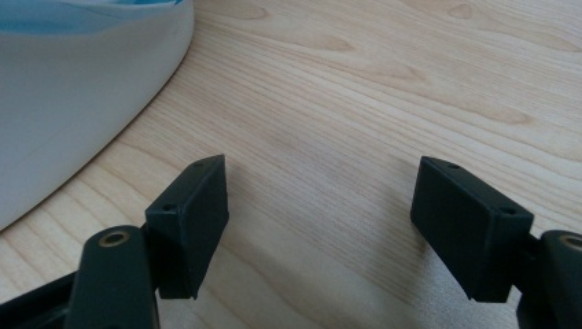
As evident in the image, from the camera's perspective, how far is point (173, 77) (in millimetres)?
141

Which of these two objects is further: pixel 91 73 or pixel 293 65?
pixel 293 65

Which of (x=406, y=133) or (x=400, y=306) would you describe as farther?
(x=406, y=133)

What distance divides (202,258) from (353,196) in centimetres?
5.9

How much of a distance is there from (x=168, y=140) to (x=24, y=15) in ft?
0.198

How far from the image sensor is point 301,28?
15.6 centimetres

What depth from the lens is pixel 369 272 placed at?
0.097m

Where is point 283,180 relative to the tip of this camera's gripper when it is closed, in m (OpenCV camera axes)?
(-0.011, 0.000, 0.001)

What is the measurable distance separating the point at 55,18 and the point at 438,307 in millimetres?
134

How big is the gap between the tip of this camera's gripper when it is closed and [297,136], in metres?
0.022

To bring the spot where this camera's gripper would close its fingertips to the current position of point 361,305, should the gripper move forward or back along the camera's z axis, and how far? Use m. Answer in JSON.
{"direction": "back", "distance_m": 0.020}

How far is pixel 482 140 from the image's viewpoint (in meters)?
0.121

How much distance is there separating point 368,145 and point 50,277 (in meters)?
0.121

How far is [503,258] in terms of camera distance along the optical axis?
65 millimetres

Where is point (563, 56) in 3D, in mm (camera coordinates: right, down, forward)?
(132, -52, 143)

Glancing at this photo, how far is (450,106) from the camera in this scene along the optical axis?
0.425ft

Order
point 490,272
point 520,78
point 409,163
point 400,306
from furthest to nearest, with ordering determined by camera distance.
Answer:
point 520,78 > point 409,163 > point 400,306 > point 490,272

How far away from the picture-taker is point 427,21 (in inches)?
6.19

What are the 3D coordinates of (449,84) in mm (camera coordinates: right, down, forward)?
(73, -37, 136)

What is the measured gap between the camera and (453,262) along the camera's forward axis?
2.92 inches

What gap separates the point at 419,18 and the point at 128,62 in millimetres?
143

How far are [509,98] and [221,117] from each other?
12.7 centimetres

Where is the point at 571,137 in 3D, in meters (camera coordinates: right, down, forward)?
(0.115, -0.011, 0.121)

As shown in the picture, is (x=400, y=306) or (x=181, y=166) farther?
(x=181, y=166)

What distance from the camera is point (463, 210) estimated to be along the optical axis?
71 mm

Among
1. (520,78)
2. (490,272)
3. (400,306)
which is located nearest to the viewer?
(490,272)

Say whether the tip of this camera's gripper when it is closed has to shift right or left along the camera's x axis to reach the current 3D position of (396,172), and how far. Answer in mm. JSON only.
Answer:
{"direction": "right", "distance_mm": 32}
